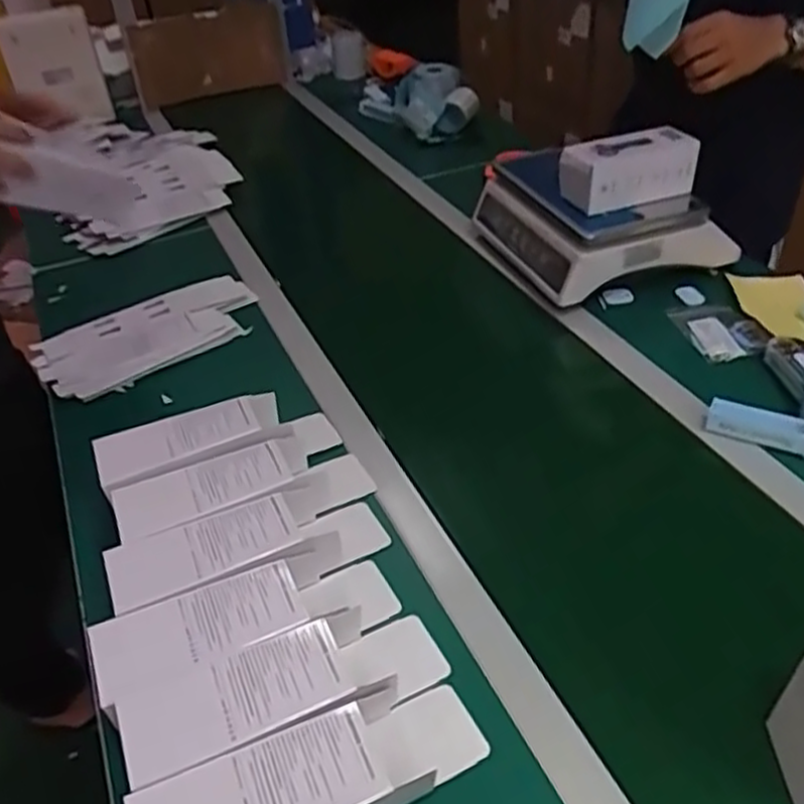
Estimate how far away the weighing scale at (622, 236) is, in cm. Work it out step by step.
Edge pixels: (490, 178), (735, 262)
Physical size ≈ 37.4 cm
Size in the image = √((735 - 490)² + (262 - 178)²) = 259 px
Focal length ≈ 760 px
Depth = focal length · physical size / size in the image = 760 · 37.4 / 259 = 109.7 cm
